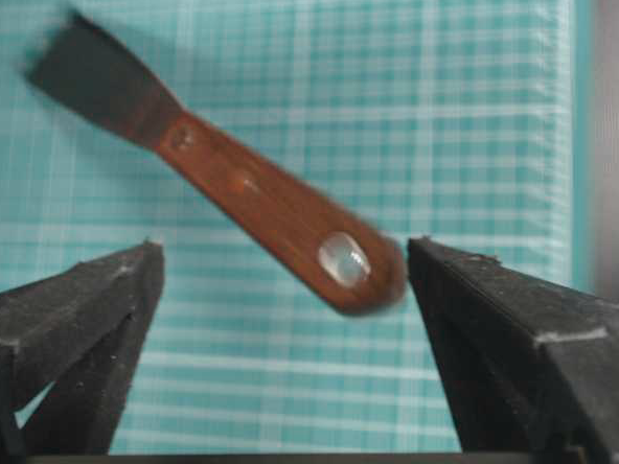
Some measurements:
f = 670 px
Q1. Would you say point <568, 411> is behind point <249, 116>, depth-wise, from the camera's view? Return JSON.
A1. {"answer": false}

Q2. How far off is point <322, 45> from point <337, 0> in centimeters? Return JSON.
A2. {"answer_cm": 2.0}

Q3. Check: point <73, 158> nearer than 40 centimeters to camera? Return JSON.
A3. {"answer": true}

Q4. i need the depth for point <234, 299>
Use centimeters. Return JSON.
A4. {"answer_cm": 26.2}

Q5. what depth is point <450, 240> at
Use centimeters. Return JSON.
A5. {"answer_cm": 25.2}

Q6. In this photo, does point <337, 0> lie less than 60 centimeters from the point the shot was taken from? Return JSON.
A6. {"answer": true}

Q7. What's the straight distance from point <234, 299> over to point <73, 158> in centimeters? Return JSON.
A7. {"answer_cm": 9.4}

Q8. what depth is point <322, 45> at
Use centimeters. Return JSON.
A8. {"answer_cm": 27.2}

